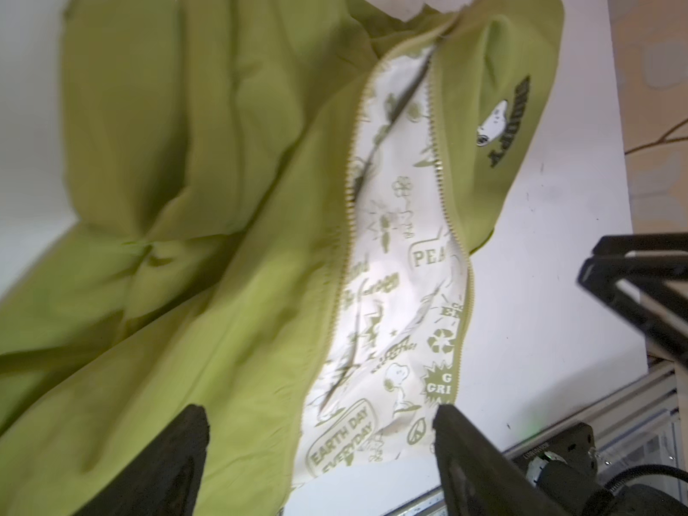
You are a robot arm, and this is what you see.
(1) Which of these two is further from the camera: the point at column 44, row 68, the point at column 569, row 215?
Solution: point at column 569, row 215
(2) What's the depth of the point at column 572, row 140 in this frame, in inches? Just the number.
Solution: 16.5
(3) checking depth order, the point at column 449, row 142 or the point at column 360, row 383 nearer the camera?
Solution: point at column 449, row 142
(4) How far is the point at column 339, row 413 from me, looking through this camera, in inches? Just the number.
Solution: 11.5
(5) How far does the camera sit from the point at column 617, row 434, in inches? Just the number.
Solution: 17.9
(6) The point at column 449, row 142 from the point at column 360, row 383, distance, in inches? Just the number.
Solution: 8.7
